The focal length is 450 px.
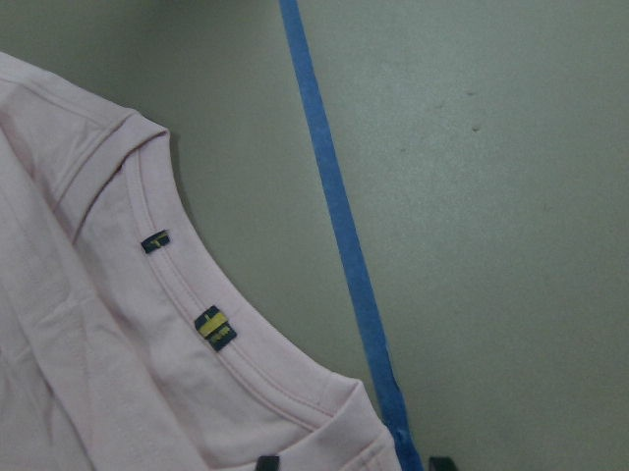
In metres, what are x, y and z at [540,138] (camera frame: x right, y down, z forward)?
(0.107, -0.046, 0.218)

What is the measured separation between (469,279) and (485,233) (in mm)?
23

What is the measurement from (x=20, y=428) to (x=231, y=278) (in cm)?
10.4

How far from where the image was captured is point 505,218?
8.04 inches

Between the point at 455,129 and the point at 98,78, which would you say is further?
the point at 98,78

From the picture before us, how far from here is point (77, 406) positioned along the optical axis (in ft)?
0.605

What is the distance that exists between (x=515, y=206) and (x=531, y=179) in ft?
0.054

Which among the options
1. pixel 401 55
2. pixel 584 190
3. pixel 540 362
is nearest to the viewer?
pixel 540 362

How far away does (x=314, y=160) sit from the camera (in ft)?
0.726

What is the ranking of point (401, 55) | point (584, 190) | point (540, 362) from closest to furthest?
point (540, 362) < point (584, 190) < point (401, 55)

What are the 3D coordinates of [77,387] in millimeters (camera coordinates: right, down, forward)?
(-99, 63, 187)

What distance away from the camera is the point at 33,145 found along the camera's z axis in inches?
9.21

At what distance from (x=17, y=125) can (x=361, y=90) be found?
0.182m

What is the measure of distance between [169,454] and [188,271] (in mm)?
74

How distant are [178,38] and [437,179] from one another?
0.164 m

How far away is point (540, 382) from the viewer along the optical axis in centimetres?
17.8

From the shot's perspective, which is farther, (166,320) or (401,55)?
(401,55)

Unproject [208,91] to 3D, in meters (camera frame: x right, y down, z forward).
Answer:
(-0.057, -0.075, 0.241)

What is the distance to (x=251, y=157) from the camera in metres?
0.224

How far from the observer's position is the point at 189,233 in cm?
21.1

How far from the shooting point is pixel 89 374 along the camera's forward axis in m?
0.189

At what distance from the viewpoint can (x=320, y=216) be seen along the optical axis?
210 mm

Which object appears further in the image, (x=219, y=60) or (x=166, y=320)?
(x=219, y=60)
